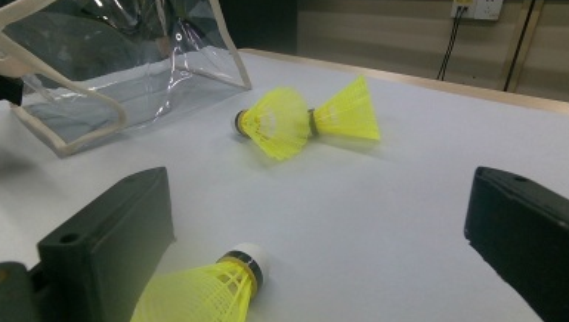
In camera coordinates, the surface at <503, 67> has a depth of 127.7 centimetres.
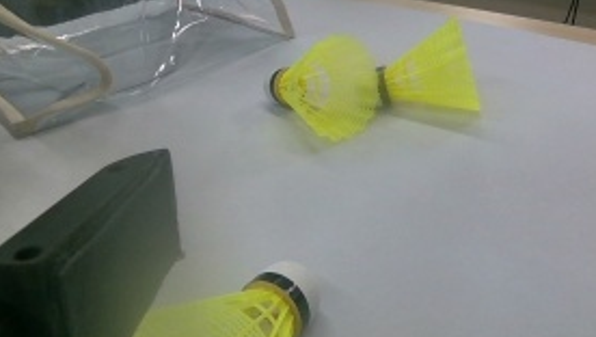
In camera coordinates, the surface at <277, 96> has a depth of 32.4 centimetres.
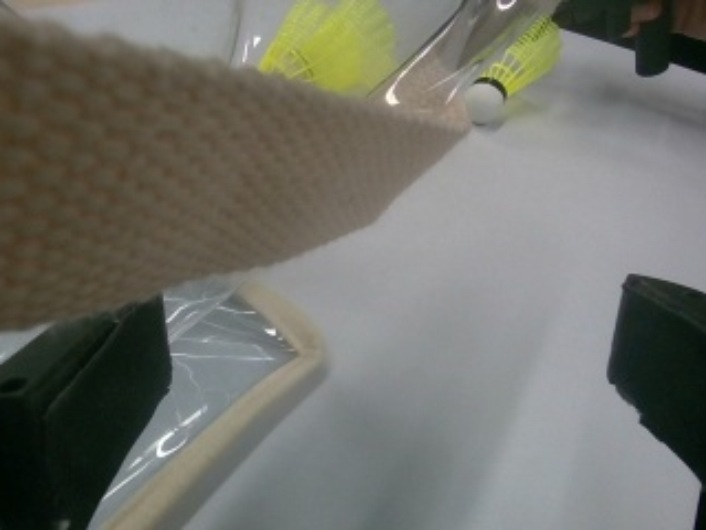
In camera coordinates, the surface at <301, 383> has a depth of 16.0 centimetres.
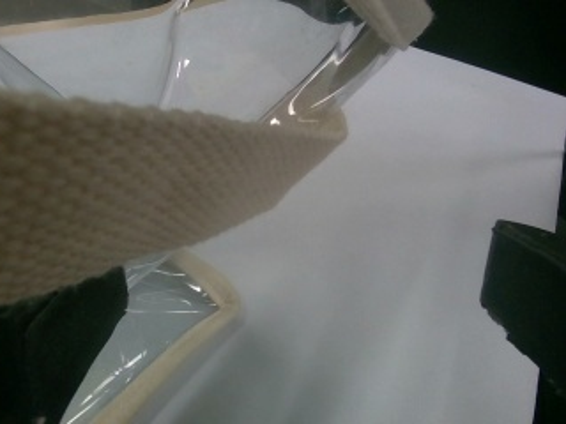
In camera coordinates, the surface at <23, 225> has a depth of 3.4 centimetres.
